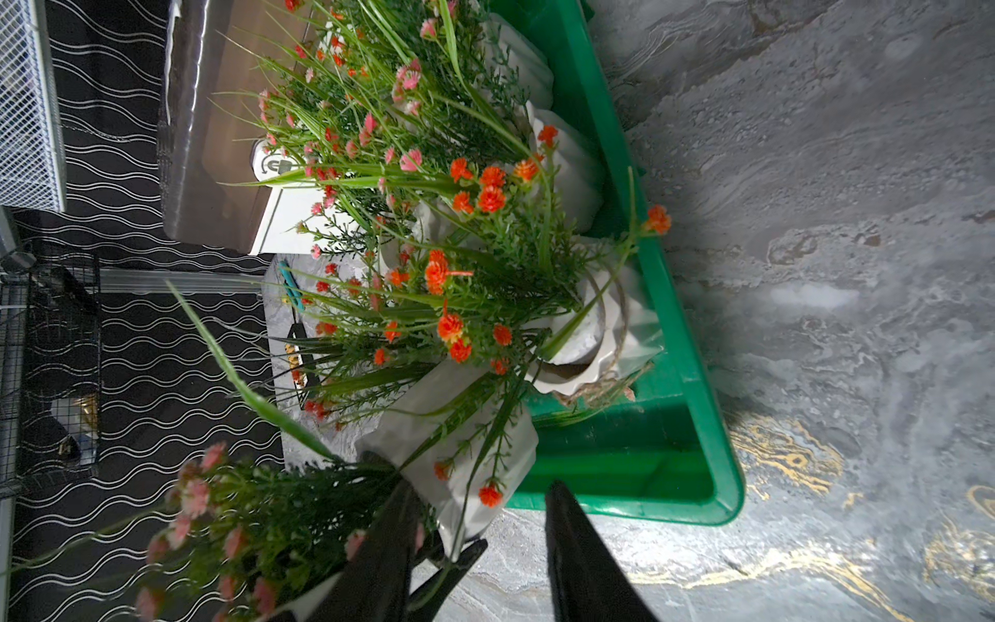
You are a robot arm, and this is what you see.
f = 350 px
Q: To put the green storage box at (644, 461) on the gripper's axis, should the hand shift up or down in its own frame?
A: down
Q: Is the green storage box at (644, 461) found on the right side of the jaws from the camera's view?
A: Yes
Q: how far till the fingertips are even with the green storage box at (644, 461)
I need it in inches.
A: 4.1
